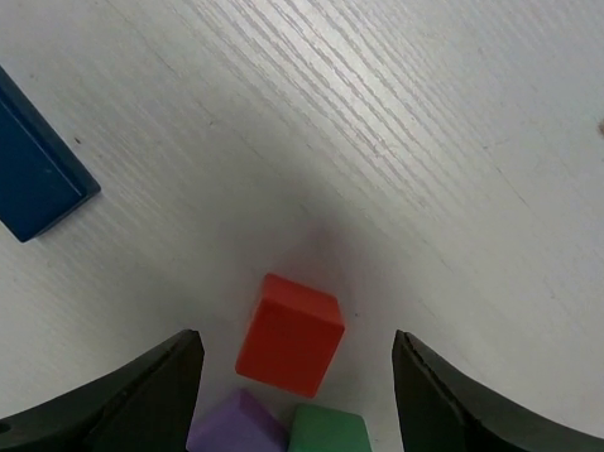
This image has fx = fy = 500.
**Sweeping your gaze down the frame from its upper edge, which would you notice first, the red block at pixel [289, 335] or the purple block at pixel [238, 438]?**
The red block

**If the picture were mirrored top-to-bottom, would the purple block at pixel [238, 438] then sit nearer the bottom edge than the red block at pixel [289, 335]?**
No

